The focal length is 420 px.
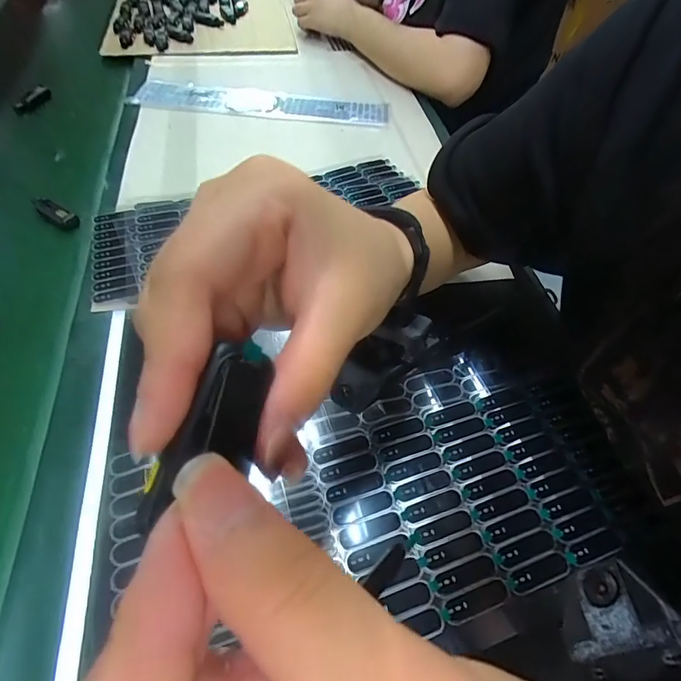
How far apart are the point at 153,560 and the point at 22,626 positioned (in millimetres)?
236

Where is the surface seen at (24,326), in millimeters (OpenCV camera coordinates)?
(-753, -33, 1004)

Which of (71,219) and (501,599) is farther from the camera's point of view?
(71,219)

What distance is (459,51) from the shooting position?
1.778 ft

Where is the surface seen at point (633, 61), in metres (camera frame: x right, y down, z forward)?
(0.127, -0.121, 0.183)

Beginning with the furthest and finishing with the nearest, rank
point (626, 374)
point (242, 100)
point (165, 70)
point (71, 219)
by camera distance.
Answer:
point (165, 70), point (242, 100), point (71, 219), point (626, 374)

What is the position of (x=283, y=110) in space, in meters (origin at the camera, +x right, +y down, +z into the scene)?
(-0.074, -0.299, 0.548)

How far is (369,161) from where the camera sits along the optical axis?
1.602 feet

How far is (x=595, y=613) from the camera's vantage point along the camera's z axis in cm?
12.3

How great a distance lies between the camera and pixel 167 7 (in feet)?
2.445

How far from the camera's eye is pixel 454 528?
253 mm

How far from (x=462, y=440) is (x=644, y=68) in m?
0.220

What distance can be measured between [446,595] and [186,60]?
2.497ft

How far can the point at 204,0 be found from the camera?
75.2cm

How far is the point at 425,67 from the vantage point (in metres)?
0.564

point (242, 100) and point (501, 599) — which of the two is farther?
point (242, 100)

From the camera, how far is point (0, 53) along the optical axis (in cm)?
62.2

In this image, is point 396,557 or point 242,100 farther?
point 242,100

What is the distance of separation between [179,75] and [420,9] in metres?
0.424

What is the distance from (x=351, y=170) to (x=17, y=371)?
106.1 centimetres

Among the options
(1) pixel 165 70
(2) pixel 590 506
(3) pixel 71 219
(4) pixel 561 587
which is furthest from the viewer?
(1) pixel 165 70

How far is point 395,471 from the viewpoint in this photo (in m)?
0.273

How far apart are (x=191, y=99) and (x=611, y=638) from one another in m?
0.649
